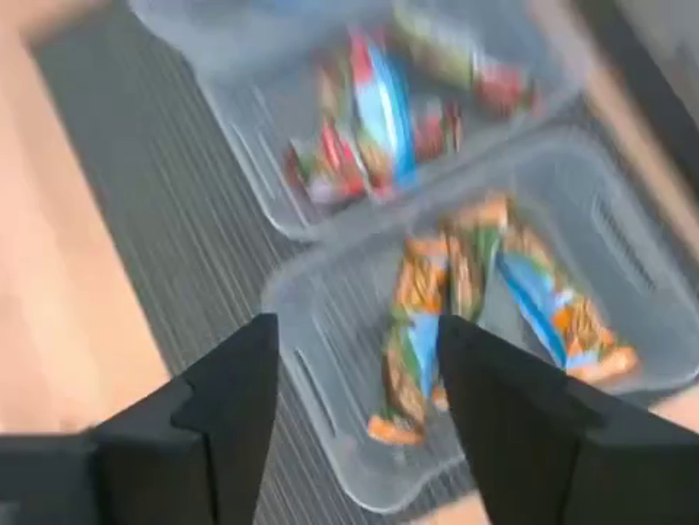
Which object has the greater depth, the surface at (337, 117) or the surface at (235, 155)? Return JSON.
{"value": "surface at (235, 155)"}

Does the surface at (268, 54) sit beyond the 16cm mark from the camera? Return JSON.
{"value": true}

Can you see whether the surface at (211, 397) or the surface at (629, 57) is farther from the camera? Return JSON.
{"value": "surface at (629, 57)"}

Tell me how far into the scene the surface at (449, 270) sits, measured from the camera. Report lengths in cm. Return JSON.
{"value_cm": 30.3}

